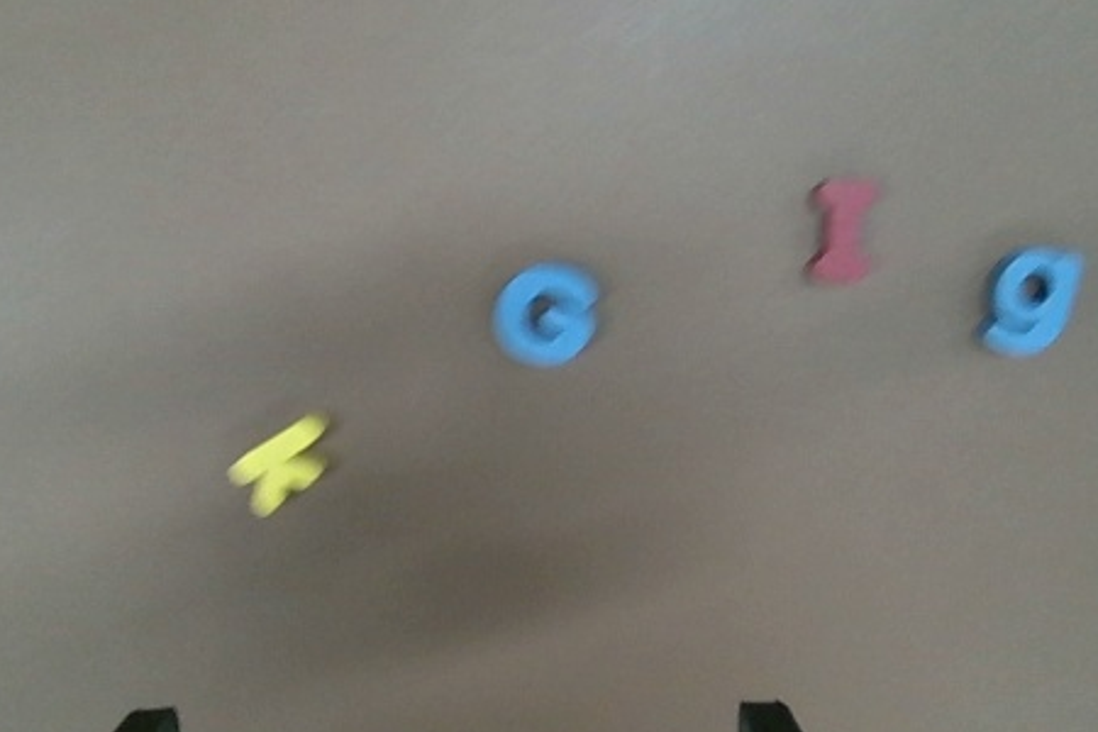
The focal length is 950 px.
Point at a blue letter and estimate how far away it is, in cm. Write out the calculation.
Position in the image: (1038, 279)
Opposite edges: (1017, 355), (1043, 251)
Size in pixels = sqrt((1043 - 1017)^2 + (355 - 251)^2) = 107 px
True size: about 3.3 cm
Depth = focal length * true size / size in pixels = 950 * 3.3 / 107 = 29.3 cm
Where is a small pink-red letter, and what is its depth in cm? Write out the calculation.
Position in the image: (843, 201)
Opposite edges: (841, 282), (844, 180)
Size in pixels = sqrt((844 - 841)^2 + (282 - 180)^2) = 102 px
True size: about 3.2 cm
Depth = focal length * true size / size in pixels = 950 * 3.2 / 102 = 29.8 cm
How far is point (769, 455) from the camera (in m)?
0.321
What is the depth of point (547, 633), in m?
0.343
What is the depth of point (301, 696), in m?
0.356
